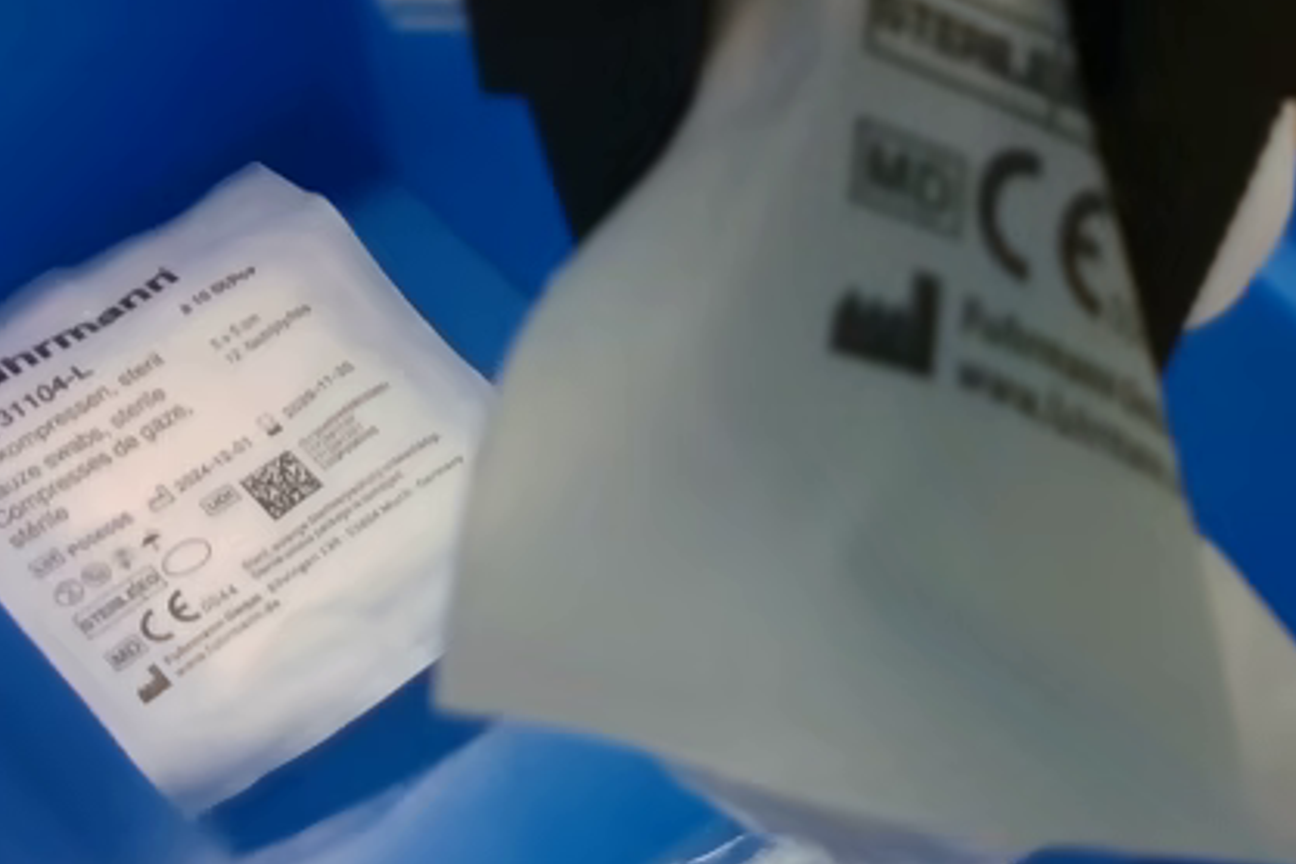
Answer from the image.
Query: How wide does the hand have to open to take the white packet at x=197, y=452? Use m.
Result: I'd estimate 0.070 metres.
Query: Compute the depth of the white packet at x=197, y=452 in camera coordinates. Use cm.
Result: 26.7 centimetres or so.
